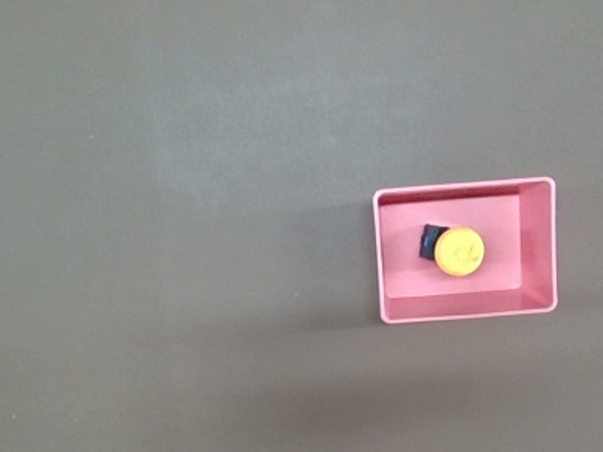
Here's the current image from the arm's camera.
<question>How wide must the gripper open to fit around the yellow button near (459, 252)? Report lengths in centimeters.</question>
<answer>About 3.8 cm.</answer>
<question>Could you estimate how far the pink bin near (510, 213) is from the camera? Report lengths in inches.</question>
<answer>Close to 21.5 in.</answer>
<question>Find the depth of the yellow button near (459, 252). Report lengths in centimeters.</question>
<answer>Roughly 47.0 cm.</answer>
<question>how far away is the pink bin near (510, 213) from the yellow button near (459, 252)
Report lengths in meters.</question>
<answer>That's roughly 0.106 m.</answer>
